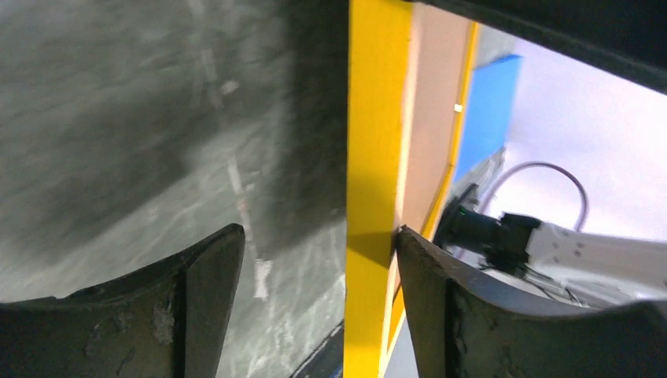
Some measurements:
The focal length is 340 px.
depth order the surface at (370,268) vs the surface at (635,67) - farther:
the surface at (370,268)
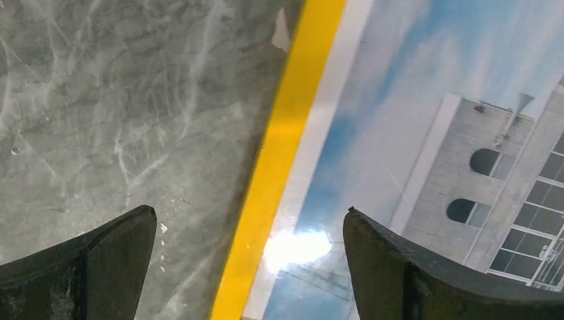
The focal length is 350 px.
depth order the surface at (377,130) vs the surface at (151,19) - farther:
the surface at (377,130)
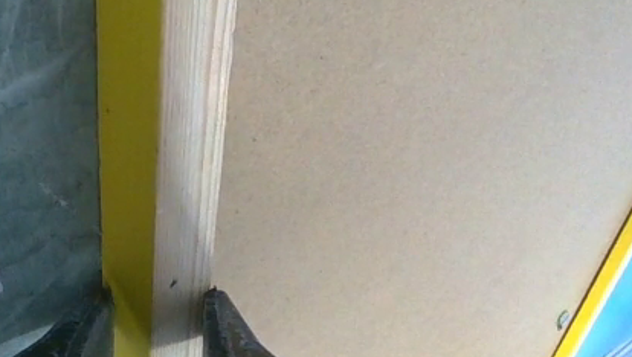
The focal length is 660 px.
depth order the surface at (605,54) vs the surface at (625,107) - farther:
the surface at (625,107)
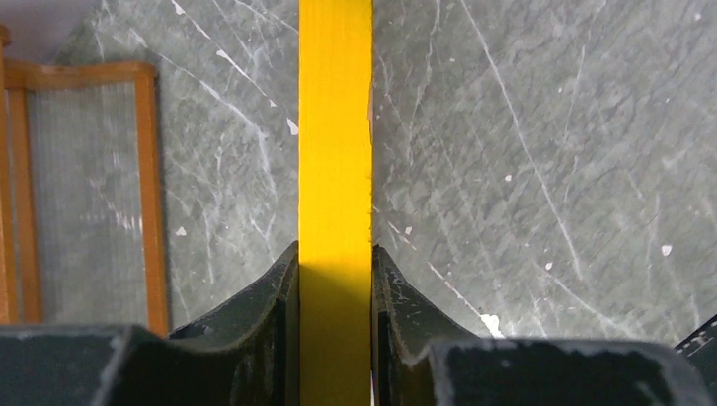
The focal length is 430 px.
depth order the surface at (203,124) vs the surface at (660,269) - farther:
the surface at (203,124)
